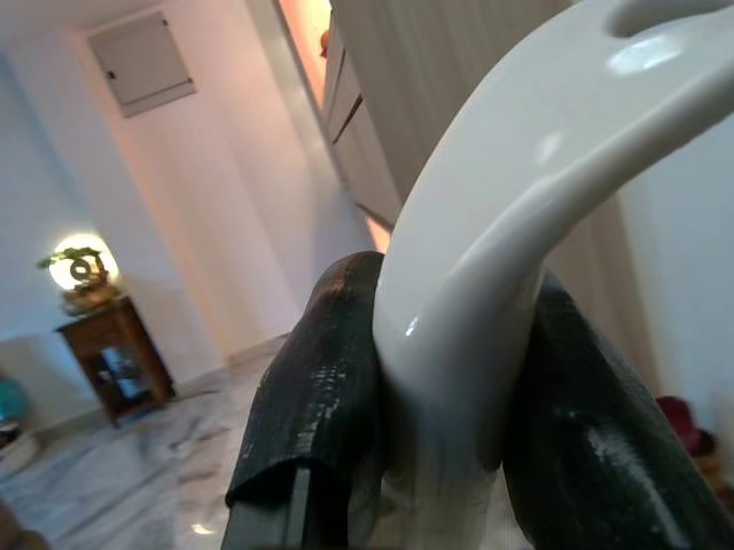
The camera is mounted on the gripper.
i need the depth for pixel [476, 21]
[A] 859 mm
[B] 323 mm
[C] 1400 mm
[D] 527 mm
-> A
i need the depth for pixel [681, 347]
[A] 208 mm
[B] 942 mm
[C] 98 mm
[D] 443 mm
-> B
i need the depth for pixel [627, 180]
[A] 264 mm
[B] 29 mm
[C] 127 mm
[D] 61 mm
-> D
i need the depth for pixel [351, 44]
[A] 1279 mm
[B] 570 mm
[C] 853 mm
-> C
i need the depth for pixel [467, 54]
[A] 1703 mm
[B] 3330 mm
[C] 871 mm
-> C
